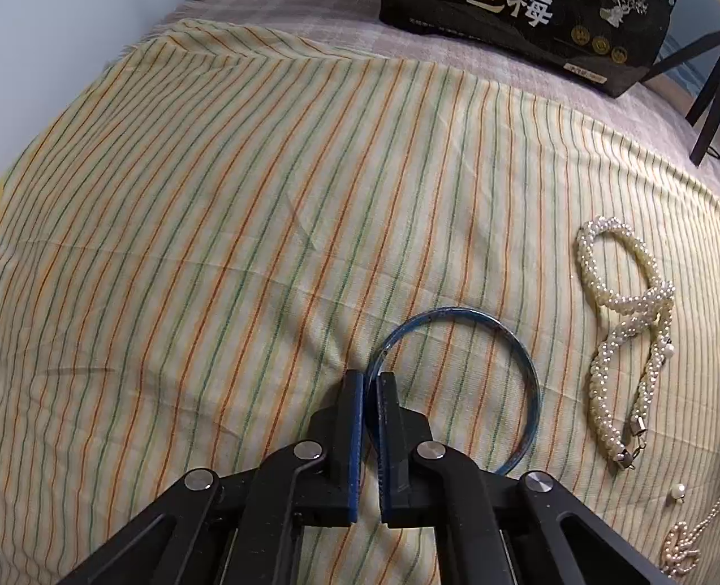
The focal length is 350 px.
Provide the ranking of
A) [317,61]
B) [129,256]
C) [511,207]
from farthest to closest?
[317,61] > [511,207] > [129,256]

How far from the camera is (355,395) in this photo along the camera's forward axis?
10.2cm

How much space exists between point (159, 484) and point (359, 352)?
0.094 meters

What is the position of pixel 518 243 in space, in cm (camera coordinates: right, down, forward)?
(7.3, -2.3, 14.8)

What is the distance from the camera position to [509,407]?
123 mm

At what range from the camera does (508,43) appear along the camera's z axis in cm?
20.5

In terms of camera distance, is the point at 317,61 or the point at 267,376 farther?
the point at 317,61

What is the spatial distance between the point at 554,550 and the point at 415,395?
8.3 cm

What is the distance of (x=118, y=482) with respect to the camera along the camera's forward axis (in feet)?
0.323

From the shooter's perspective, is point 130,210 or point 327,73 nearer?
point 130,210

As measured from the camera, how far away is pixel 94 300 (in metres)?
0.120

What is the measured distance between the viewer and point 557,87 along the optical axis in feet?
0.674

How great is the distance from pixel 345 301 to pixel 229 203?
66 mm

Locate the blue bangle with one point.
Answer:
(525,371)

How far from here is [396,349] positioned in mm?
127

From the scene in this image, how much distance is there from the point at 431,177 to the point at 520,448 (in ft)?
0.409

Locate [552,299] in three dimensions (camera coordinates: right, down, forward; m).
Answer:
(0.087, 0.003, 0.140)

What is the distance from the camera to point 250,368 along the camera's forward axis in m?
0.120
